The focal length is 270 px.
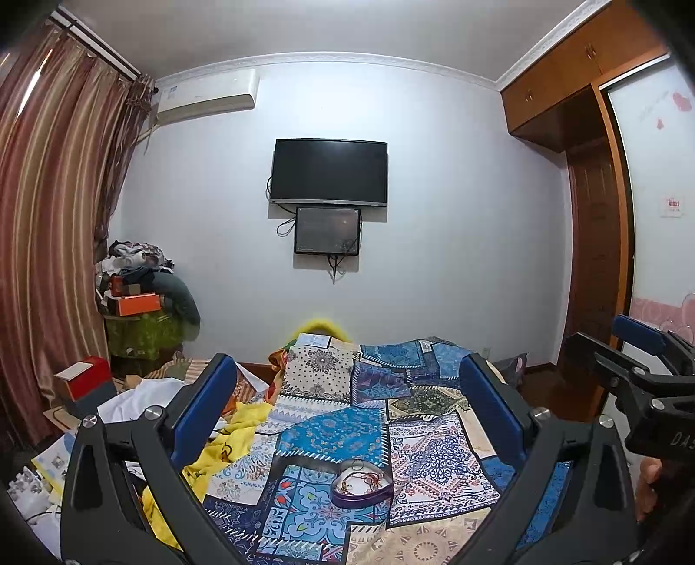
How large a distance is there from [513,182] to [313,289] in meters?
1.725

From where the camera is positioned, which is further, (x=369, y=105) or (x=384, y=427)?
(x=369, y=105)

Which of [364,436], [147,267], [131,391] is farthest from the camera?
[147,267]

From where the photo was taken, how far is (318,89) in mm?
1570

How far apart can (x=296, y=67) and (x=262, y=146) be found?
29.14 inches

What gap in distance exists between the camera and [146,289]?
126.2cm

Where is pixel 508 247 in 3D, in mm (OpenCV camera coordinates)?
(1202, -247, 1751)

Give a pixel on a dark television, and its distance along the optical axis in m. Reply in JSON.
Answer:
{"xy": [329, 171], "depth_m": 1.571}

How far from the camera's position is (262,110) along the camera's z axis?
1.563 meters

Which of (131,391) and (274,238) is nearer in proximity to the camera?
(131,391)

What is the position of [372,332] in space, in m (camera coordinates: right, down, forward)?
(0.159, 0.346, 1.757)

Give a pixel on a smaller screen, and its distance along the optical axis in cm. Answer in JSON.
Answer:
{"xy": [327, 230], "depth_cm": 159.7}

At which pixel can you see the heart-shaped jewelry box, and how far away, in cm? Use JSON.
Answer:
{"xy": [362, 483], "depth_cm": 34.5}

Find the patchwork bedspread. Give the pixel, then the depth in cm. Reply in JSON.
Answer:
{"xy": [430, 452], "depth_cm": 40.2}

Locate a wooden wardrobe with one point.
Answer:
(582, 131)

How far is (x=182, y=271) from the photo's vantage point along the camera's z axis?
1.630 meters

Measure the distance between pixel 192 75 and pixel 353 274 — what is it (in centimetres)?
217.3

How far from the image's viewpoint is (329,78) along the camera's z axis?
1563 millimetres

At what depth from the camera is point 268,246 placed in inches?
65.38

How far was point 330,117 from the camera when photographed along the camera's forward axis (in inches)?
62.96

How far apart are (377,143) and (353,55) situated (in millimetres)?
866

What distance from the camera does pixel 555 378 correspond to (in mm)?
1733
